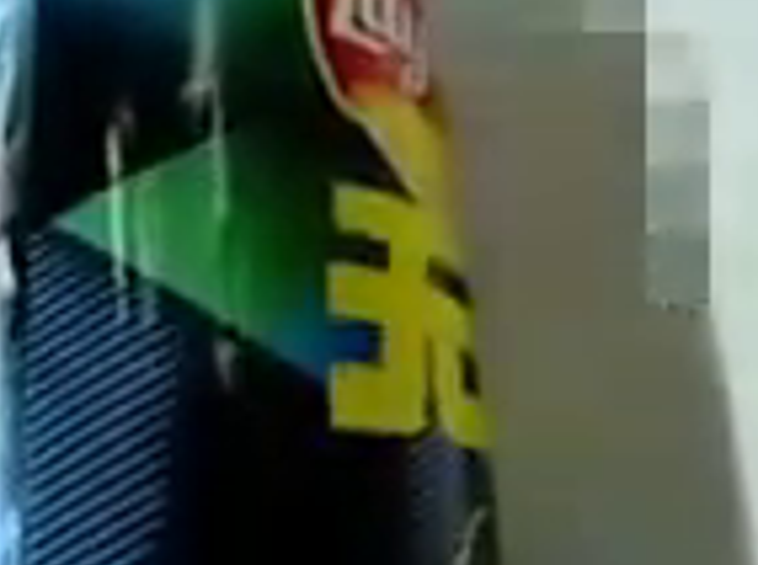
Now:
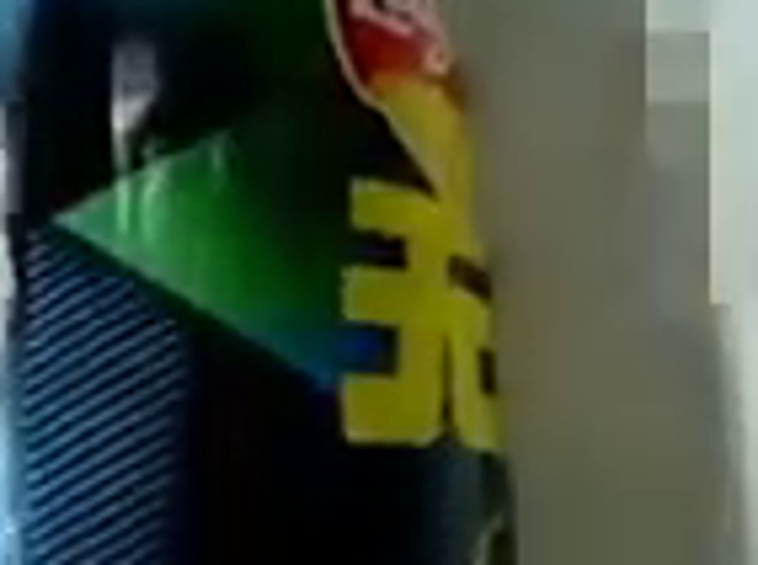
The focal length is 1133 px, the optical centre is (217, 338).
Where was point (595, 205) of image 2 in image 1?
[563, 225]
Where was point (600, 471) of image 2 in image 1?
[571, 484]
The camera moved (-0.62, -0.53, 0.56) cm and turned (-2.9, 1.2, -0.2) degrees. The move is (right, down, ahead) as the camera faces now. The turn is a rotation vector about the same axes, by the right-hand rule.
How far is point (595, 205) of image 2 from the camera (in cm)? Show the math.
In image 1: (563, 225)
Lens distortion: too large to triangulate
Depth by eye ≈ 15.2 cm
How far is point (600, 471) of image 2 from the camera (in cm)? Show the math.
In image 1: (571, 484)
Lens distortion: too large to triangulate
Depth by eye ≈ 14.6 cm
